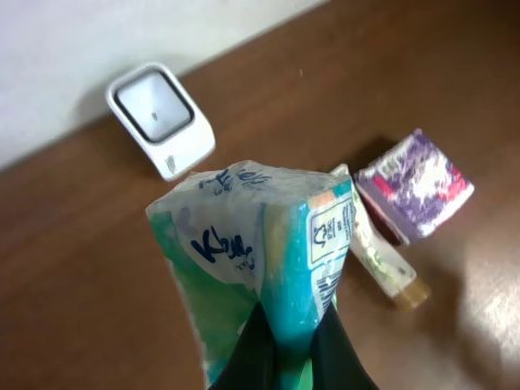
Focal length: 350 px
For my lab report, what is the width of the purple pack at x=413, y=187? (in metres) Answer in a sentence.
The width across the purple pack at x=413, y=187 works out to 0.130 m.
